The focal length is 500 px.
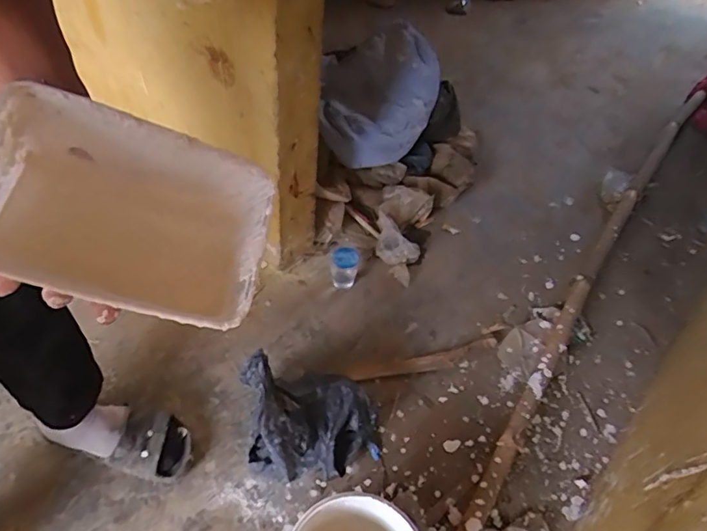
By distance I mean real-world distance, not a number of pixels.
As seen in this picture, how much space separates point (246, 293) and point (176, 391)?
69.4 centimetres

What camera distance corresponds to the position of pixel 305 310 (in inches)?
41.80

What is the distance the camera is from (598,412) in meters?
0.972

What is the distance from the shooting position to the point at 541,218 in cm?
132.5

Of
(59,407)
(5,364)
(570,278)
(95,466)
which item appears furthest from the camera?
(570,278)

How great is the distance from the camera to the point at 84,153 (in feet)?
1.111

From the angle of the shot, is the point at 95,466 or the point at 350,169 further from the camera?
the point at 350,169

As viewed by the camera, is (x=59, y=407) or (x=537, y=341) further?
(x=537, y=341)

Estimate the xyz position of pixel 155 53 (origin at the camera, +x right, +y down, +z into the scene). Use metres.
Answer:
(-0.369, -0.394, 0.931)

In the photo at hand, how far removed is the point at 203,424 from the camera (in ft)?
2.910

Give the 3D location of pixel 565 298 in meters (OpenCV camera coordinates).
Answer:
(0.459, 0.071, 1.097)

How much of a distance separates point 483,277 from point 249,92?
672 millimetres

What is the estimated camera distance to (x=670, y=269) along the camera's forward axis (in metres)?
1.224

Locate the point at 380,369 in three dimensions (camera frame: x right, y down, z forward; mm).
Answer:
(53, 202, 983)

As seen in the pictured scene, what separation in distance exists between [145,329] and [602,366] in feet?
3.093

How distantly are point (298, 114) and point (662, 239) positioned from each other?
1.013 meters

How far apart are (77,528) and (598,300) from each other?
1123 millimetres

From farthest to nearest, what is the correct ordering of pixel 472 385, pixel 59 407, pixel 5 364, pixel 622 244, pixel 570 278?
pixel 622 244 > pixel 570 278 > pixel 472 385 > pixel 59 407 > pixel 5 364

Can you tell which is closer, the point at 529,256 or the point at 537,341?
the point at 537,341

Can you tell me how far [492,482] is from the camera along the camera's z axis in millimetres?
805

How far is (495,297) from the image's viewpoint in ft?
3.750

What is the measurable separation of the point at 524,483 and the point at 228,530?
19.62 inches

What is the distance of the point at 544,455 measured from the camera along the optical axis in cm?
90.7
